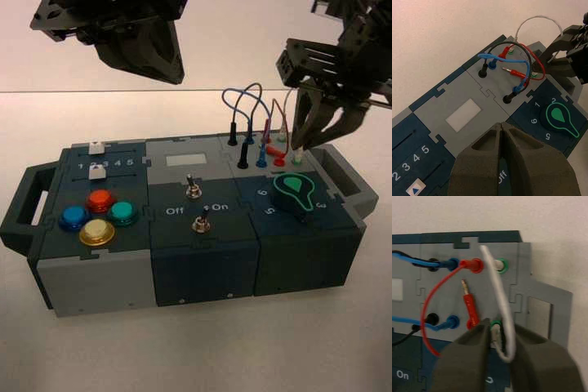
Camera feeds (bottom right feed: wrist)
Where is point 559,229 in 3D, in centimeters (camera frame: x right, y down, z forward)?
(8.8, -8.2, 22.0)

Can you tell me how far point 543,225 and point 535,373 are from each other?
20.3 cm

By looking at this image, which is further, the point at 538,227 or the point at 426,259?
the point at 538,227

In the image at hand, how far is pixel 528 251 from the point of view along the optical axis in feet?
0.497

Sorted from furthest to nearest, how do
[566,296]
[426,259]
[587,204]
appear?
1. [587,204]
2. [426,259]
3. [566,296]

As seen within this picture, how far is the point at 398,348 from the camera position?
0.199m

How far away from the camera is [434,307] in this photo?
0.180 metres

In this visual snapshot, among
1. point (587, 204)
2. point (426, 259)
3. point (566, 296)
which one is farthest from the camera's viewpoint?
point (587, 204)

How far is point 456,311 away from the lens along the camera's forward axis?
174mm

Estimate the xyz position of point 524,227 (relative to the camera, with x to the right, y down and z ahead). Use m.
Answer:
(0.045, -0.089, 0.231)

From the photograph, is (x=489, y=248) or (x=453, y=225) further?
(x=453, y=225)

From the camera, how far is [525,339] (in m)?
0.095

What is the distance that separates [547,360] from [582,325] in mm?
179

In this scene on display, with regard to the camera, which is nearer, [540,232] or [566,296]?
[566,296]

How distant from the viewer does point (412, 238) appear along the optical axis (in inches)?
7.02

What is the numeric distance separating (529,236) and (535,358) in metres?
0.190

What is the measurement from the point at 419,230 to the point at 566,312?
24.4cm

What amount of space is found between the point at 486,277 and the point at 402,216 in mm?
211

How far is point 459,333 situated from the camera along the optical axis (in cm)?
17.6

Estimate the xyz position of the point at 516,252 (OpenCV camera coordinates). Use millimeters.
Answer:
(24, -36, 154)

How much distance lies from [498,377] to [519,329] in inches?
3.38

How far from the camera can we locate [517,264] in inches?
6.08

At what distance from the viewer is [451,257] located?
6.66 inches
